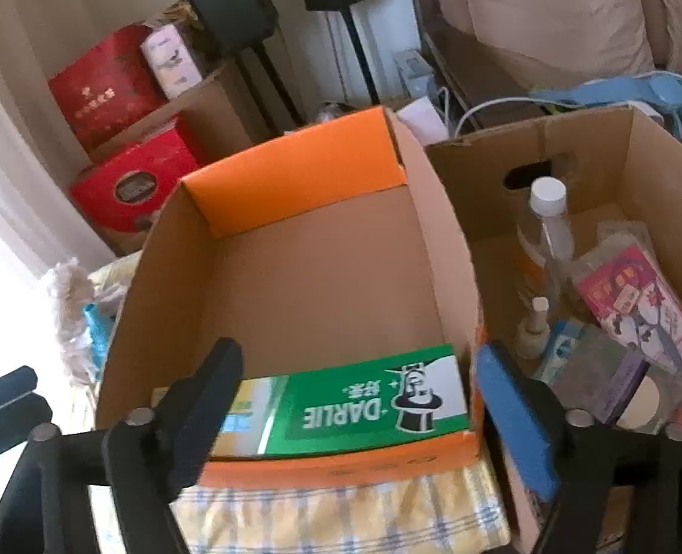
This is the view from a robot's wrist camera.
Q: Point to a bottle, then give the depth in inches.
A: (548, 217), 9.7 in
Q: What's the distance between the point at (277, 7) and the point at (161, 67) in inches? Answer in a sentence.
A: Going straight from the point at (277, 7) to the point at (161, 67) covers 15.5 in.
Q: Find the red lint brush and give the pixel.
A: No red lint brush in view, so I can't say.
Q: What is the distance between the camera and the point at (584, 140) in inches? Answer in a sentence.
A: Judging by eye, the point at (584, 140) is 11.9 in from the camera.
